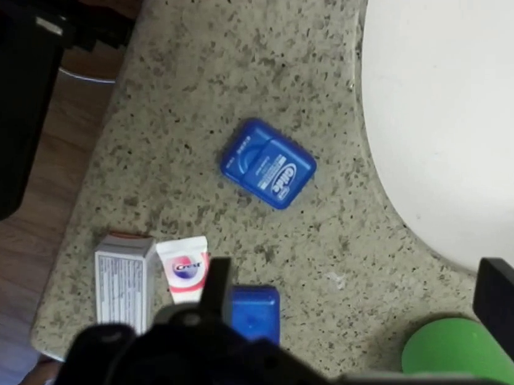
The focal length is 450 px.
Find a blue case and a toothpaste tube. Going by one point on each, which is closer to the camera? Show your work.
Blue case: at (267, 164), depth ≈ 27.9 cm
Toothpaste tube: at (182, 253), depth ≈ 32.2 cm
Comparison: 27.9 < 32.2
Answer: blue case
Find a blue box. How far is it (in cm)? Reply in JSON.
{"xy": [254, 299], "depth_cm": 32.4}
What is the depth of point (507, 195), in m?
0.400
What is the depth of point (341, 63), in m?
0.270
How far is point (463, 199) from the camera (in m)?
0.376
